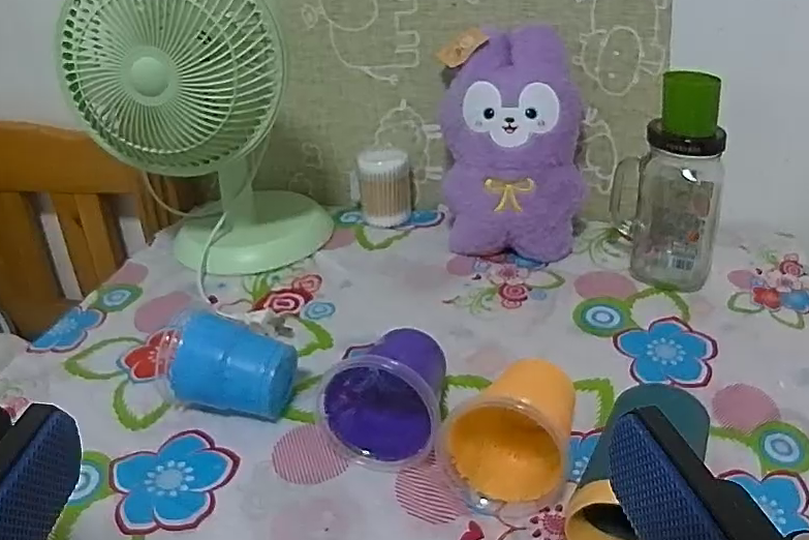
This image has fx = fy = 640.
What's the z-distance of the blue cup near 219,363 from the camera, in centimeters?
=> 40.6 cm
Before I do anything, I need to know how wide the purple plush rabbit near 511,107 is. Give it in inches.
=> 4.8 in
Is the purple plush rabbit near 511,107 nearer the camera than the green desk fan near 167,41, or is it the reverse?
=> the green desk fan
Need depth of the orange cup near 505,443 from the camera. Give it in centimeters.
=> 36.7 cm
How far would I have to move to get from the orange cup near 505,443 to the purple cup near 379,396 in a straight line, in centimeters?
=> 9.5 cm
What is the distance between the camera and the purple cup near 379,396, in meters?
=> 0.422 m
